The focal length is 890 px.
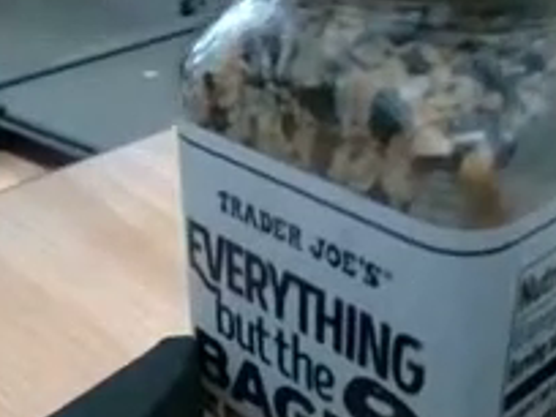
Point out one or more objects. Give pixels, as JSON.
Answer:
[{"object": "white-capped bagel seasoning jar", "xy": [426, 224]}]

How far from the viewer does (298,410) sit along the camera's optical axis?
98mm

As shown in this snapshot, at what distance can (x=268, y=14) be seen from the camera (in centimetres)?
8.6

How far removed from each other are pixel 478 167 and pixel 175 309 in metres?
0.13

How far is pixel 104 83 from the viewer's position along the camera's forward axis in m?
2.79

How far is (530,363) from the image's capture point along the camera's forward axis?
0.09m

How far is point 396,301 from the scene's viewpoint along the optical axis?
0.08m

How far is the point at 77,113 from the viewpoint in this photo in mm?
2605

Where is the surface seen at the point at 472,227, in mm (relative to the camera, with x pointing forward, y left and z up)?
(75, -17, -2)

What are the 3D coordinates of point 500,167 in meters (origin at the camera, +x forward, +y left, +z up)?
(0.074, -0.019, 0.003)

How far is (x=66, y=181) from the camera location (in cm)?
25.5

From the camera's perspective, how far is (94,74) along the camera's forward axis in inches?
112.92
